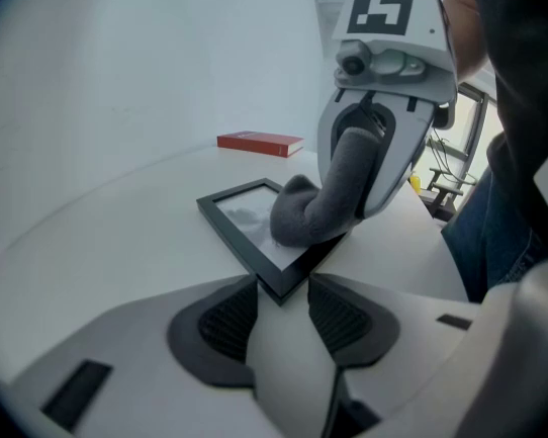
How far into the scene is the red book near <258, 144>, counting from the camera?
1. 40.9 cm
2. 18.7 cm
1
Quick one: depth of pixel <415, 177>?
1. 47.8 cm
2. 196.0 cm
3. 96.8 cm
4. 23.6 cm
3
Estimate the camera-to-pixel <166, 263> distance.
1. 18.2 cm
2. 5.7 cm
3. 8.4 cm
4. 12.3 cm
4
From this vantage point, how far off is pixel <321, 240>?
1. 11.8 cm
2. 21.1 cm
1
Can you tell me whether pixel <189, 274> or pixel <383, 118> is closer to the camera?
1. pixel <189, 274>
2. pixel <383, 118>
2
